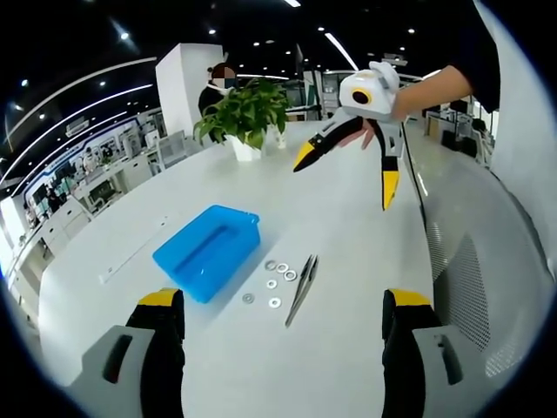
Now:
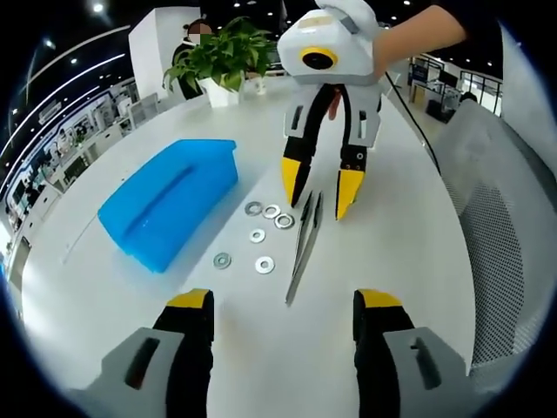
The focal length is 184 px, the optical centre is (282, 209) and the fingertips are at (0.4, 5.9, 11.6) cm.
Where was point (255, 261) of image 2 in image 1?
[269, 300]
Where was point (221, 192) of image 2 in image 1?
[248, 251]
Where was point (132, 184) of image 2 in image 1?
[180, 236]
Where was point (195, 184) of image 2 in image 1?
[229, 242]
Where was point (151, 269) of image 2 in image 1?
[197, 300]
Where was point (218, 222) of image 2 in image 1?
[246, 273]
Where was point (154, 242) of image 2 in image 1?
[200, 280]
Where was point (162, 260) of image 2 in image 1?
[206, 294]
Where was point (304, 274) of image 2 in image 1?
[298, 309]
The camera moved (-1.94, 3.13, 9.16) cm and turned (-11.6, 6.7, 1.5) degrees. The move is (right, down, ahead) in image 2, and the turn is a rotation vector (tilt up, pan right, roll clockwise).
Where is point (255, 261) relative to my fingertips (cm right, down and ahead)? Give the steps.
Match in image 1: (269, 300)
Lens distortion: small
Without the rotation = (269, 300) rotated by (11.6, -6.7, -1.5) degrees = (251, 259)
Parallax in x = 251 − 255 = -4 px, too small to triangulate
Depth by eye ≈ 15.0 cm
Right of the camera ≈ -2.2 cm
Down from the camera ≈ 4.4 cm
From the fingertips = (right, down, depth) − fingertips = (-2.2, 4.4, 15.0) − (0.4, 5.9, 11.6) = (-2.6, -1.5, 3.4) cm
Between the fingers? no
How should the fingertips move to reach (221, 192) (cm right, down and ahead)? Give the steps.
Match in image 1: (248, 251)
Lens distortion: too large to triangulate
Depth by eye ≈ 20.6 cm
Right of the camera ≈ -7.1 cm
Down from the camera ≈ -2.0 cm
From the fingertips = (right, down, depth) − fingertips = (-7.1, -2.0, 20.6) − (0.4, 5.9, 11.6) = (-7.5, -7.9, 9.0) cm
Between the fingers? no
